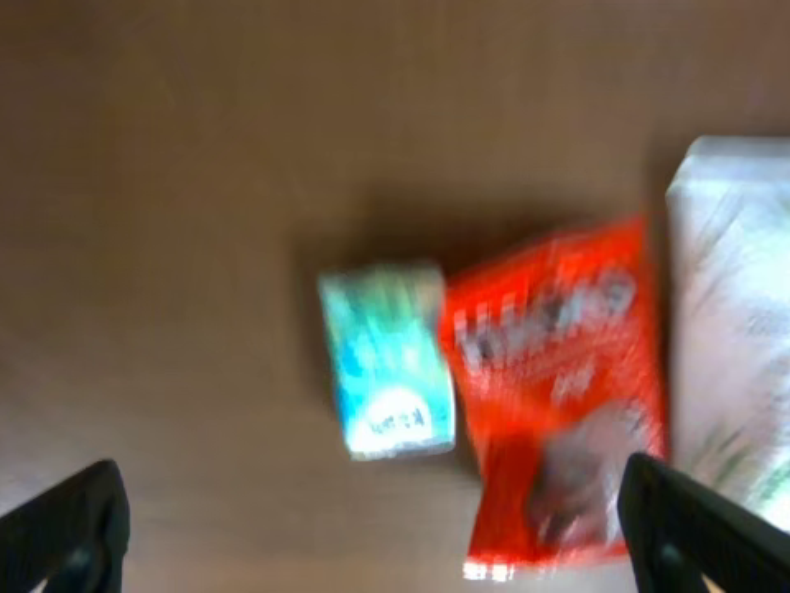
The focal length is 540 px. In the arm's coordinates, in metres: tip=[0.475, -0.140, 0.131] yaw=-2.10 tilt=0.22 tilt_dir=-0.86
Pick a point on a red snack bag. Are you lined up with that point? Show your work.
Red snack bag: pixel (548, 326)
Where the gripper would land: (353, 308)
Offset right in the picture: about 0.079 m
Offset up in the picture: about -0.008 m
Picture right, in the arm's axes = (cos(yaw), sin(yaw)) = (cos(-2.10), sin(-2.10)) = (-0.505, -0.863)
Picture up, in the arm's axes = (-sin(yaw), cos(yaw)) = (0.863, -0.505)
Move = offset right * picture right + offset up * picture up = 0.079 * (-0.505, -0.863) + (-0.008) * (0.863, -0.505) = (-0.047, -0.064) m
Target = tip + move = (0.475, -0.140) + (-0.047, -0.064) = (0.428, -0.204) m
Distance to move = sqrt((-0.047)^2 + (-0.064)^2) = 0.079 m
Lined up (within 0.02 m)? 0.079 >= 0.02, so no
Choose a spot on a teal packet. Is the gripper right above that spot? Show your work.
Teal packet: pixel (381, 302)
Where the gripper would land: (353, 308)
Offset right in the picture: about 0.011 m
Offset up in the picture: about 0.004 m
Picture right, in the arm's axes = (cos(yaw), sin(yaw)) = (cos(-2.10), sin(-2.10)) = (-0.505, -0.863)
Picture up, in the arm's axes = (-sin(yaw), cos(yaw)) = (0.863, -0.505)
Move = offset right * picture right + offset up * picture up = 0.011 * (-0.505, -0.863) + 0.004 * (0.863, -0.505) = (-0.002, -0.012) m
Target = tip + move = (0.475, -0.140) + (-0.002, -0.012) = (0.473, -0.152) m
Distance to move = sqrt((-0.002)^2 + (-0.012)^2) = 0.012 m
Lined up (within 0.02 m)? 0.012 < 0.02, so yes
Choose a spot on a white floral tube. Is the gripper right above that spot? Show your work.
White floral tube: pixel (764, 195)
Where the gripper would land: (353, 308)
Offset right in the picture: about 0.172 m
Offset up in the picture: about 0.045 m
Picture right, in the arm's axes = (cos(yaw), sin(yaw)) = (cos(-2.10), sin(-2.10)) = (-0.505, -0.863)
Picture up, in the arm's axes = (-sin(yaw), cos(yaw)) = (0.863, -0.505)
Move = offset right * picture right + offset up * picture up = 0.172 * (-0.505, -0.863) + 0.045 * (0.863, -0.505) = (-0.048, -0.171) m
Target = tip + move = (0.475, -0.140) + (-0.048, -0.171) = (0.427, -0.311) m
Distance to move = sqrt((-0.048)^2 + (-0.171)^2) = 0.178 m
Lined up (within 0.02 m)? 0.178 >= 0.02, so no
